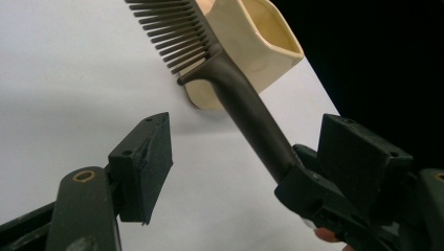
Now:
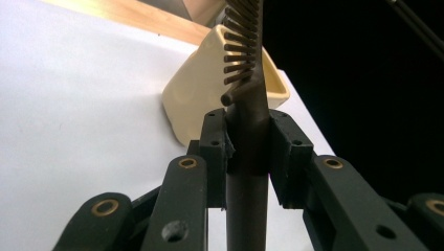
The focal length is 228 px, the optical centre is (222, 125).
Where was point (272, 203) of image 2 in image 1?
hidden
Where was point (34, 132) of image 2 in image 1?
[57, 80]
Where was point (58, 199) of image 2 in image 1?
[79, 140]
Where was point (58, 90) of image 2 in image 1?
[78, 46]
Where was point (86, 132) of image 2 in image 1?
[104, 85]
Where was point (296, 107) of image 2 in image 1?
[313, 85]
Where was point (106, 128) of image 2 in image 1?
[123, 84]
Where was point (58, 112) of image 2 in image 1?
[79, 65]
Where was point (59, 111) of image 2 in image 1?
[79, 64]
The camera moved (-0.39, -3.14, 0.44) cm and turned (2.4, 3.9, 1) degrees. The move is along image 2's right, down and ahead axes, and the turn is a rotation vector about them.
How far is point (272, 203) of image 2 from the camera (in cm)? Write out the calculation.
Same point in image 1: hidden, so can't triangulate
Estimated depth ≈ 30.7 cm
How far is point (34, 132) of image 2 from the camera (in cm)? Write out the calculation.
Same point in image 1: (57, 80)
Lens distortion: small
Corrected for the turn = (57, 80) rotated by (-2.4, -3.9, -1) degrees = (33, 91)
Parallax in y = 91 - 132 = -41 px
Pixels from centre = 91 - 125 = -34 px
Depth = (focal length * move down - pixels from centre * move ahead) / parallax = (228 * (-3.14) - (-34) * 0.44) / (-41) = (-715.92 - (-14.96)) / (-41) = -700.96 / (-41) = 17.1 cm
